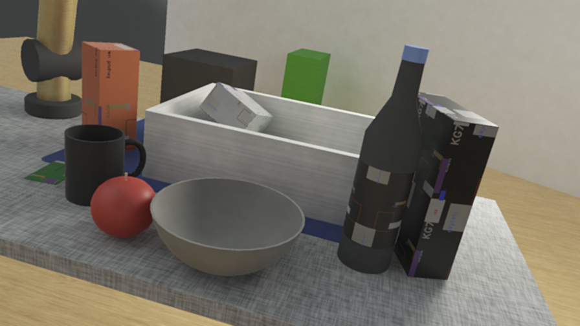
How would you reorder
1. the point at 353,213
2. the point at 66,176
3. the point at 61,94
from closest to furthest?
1. the point at 353,213
2. the point at 66,176
3. the point at 61,94

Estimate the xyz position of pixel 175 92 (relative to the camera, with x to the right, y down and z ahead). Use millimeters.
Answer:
(-535, -327, 2108)

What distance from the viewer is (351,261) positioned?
0.619m

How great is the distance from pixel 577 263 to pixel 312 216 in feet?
7.648

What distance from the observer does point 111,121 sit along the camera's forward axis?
0.836m

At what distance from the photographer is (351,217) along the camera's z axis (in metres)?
0.608

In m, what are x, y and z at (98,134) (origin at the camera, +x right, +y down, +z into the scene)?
(-0.299, -0.044, 0.706)

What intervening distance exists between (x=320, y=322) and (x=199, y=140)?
36.8 centimetres

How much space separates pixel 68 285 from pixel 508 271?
59.07 inches

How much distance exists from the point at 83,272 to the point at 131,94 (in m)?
0.399

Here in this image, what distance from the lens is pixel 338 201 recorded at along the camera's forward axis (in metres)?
0.724

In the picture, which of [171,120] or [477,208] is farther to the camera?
[477,208]

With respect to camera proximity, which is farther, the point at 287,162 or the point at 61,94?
the point at 61,94

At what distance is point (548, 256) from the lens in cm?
247.5

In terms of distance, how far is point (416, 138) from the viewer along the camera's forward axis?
0.559 meters

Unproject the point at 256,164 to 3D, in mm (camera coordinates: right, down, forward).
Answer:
(-54, 3, 734)

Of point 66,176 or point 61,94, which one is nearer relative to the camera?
point 66,176

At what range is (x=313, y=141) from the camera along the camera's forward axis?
39.44 inches

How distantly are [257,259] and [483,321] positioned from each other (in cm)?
29.3

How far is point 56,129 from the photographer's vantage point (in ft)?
3.060

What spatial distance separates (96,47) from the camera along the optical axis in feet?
2.579

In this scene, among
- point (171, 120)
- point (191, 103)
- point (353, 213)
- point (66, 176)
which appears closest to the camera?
point (353, 213)

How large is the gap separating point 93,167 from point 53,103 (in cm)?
42.5
